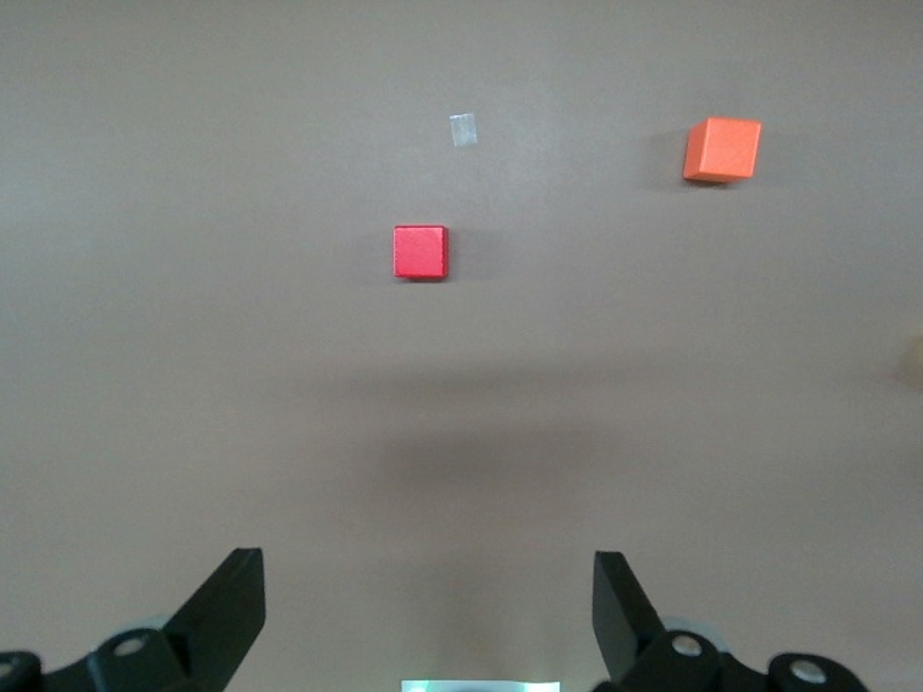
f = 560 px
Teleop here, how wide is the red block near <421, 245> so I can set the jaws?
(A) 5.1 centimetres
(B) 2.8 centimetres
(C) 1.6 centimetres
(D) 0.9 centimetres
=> (A)
